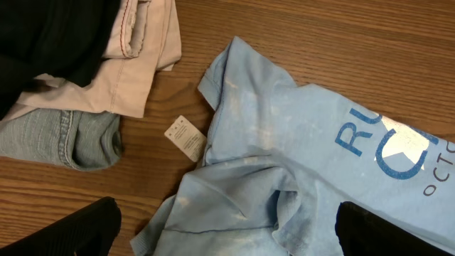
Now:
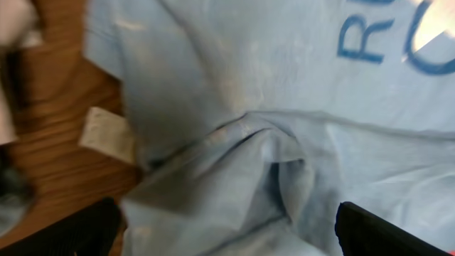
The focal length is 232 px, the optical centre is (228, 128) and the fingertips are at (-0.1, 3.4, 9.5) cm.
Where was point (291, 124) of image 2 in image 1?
[295, 170]
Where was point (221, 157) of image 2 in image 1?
[249, 174]
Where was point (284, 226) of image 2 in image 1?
[270, 232]
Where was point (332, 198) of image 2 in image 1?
[306, 225]
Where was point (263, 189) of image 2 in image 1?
[264, 206]
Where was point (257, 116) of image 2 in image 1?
[277, 158]
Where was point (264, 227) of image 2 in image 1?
[258, 229]
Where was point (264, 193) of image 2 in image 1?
[264, 208]
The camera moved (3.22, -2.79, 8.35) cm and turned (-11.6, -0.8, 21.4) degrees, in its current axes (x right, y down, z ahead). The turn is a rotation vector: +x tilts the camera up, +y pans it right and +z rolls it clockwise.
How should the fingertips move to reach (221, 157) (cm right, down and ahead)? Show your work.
In image 1: (249, 174)
Lens distortion: small
Without the rotation = (249, 174) rotated by (11.6, 0.8, -21.4) degrees = (258, 116)
Disparity in y = 116 − 157 = -41 px
Pixels from centre = 116 − 128 = -12 px
Depth = (focal length × move down − pixels from centre × move ahead) ÷ disparity = (232 × (-2.79) − (-12) × 8.35) ÷ (-41) = (-647.28 − (-100.2)) ÷ (-41) = -547.08 ÷ (-41) = 13.3 cm
Right of the camera = (x − centre x) × depth ÷ focal length = (221 − 228) × 13.3 ÷ 232 = -0.4 cm
Down from the camera = (y − centre y) × depth ÷ focal length = (157 − 128) × 13.3 ÷ 232 = 1.7 cm
Offset = (right, down, depth) − fingertips = (-0.4, 1.7, 13.3) − (-0.1, 3.4, 9.5) = (-0.3, -1.7, 3.8) cm
Between the fingers? no
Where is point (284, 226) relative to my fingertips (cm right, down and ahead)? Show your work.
In image 1: (270, 232)
Lens distortion: small
Without the rotation = (270, 232) rotated by (11.6, 0.8, -21.4) degrees = (296, 160)
Disparity in y = 160 − 226 = -66 px
Pixels from centre = 160 − 128 = 32 px
Depth = (focal length × move down − pixels from centre × move ahead) ÷ disparity = (232 × (-2.79) − 32 × 8.35) ÷ (-66) = (-647.28 − 267.2) ÷ (-66) = -914.48 ÷ (-66) = 13.9 cm
Right of the camera = (x − centre x) × depth ÷ focal length = (284 − 228) × 13.9 ÷ 232 = 3.4 cm
Down from the camera = (y − centre y) × depth ÷ focal length = (226 − 128) × 13.9 ÷ 232 = 5.9 cm
Offset = (right, down, depth) − fingertips = (3.4, 5.9, 13.9) − (-0.1, 3.4, 9.5) = (3.5, 2.5, 4.4) cm
Between the fingers? no
